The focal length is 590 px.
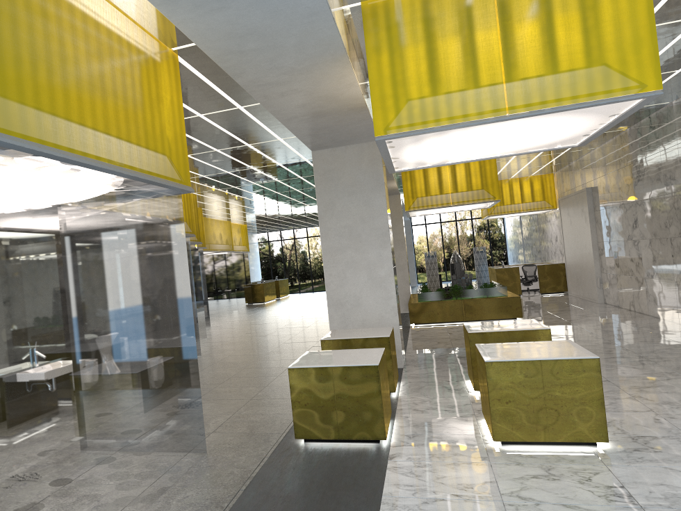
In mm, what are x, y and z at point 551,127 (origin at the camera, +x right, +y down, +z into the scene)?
(2745, -1717, 8931)

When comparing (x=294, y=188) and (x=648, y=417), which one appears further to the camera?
(x=294, y=188)

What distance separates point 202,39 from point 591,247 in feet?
74.2

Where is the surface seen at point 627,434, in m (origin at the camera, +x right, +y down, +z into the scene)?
(3.65, 2.36, 8.91)

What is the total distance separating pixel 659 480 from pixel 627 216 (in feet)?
54.9

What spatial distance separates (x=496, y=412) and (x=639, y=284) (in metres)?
15.5

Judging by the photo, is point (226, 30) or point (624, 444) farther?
point (624, 444)

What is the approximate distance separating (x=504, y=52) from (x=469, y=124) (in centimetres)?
91

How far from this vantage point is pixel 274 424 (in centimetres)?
995

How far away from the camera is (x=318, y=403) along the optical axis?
8681 millimetres

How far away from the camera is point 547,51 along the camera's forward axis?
25.3 ft

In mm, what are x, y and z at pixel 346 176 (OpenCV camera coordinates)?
(108, -1884, 14724)

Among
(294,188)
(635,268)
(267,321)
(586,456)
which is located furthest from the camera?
(267,321)

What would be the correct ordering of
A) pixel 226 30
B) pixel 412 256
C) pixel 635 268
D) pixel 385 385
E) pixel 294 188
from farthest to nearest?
1. pixel 412 256
2. pixel 294 188
3. pixel 635 268
4. pixel 385 385
5. pixel 226 30

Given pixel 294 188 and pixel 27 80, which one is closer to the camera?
pixel 27 80

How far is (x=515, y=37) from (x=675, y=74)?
8.67m

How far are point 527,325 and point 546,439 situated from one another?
3644mm

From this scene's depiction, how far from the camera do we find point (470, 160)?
11.1 metres

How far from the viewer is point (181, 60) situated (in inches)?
351

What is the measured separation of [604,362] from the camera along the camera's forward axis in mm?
13995

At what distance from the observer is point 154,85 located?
7.62m

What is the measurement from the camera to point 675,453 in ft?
26.5

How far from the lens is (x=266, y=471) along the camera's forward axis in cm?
766
